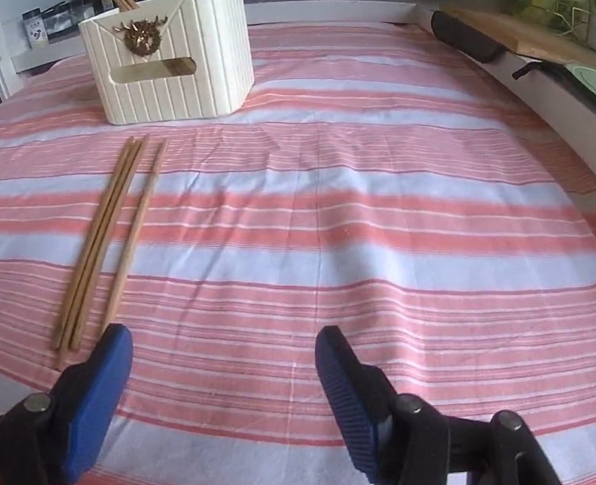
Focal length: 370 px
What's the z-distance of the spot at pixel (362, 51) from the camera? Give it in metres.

0.491m

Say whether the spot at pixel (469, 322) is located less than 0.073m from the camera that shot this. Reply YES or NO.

NO

